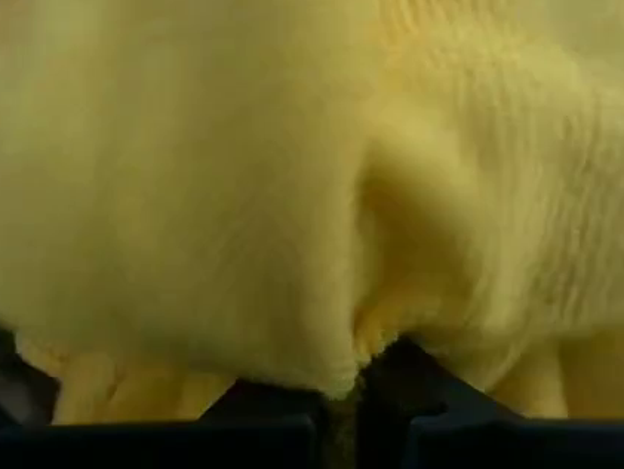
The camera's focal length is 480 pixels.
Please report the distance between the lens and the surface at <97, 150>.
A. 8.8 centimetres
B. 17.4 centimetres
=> A
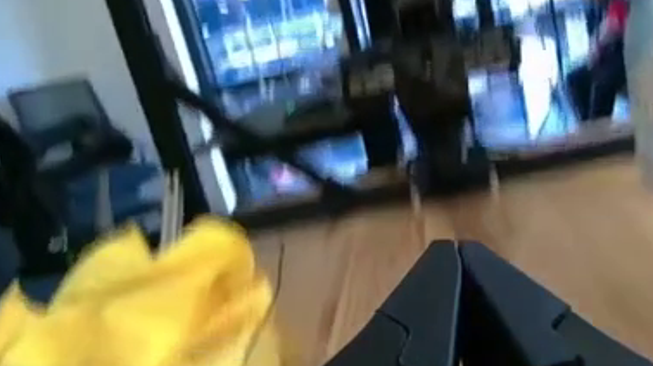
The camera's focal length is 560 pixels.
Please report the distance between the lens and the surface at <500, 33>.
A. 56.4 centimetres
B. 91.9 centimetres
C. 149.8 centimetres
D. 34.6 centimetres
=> A
